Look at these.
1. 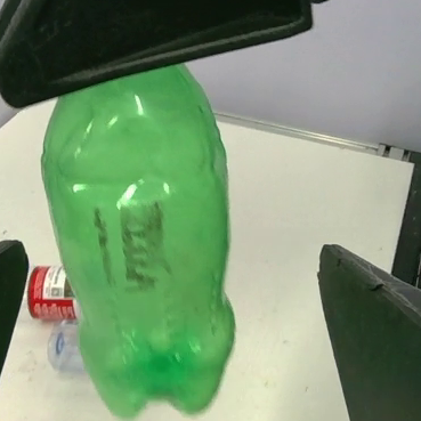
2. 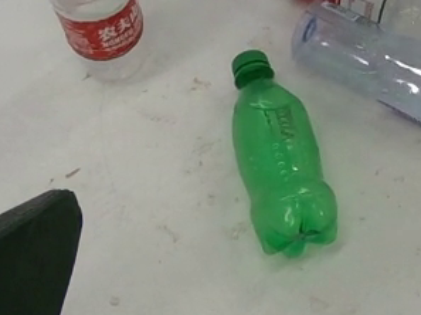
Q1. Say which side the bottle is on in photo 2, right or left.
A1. right

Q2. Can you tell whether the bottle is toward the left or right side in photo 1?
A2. left

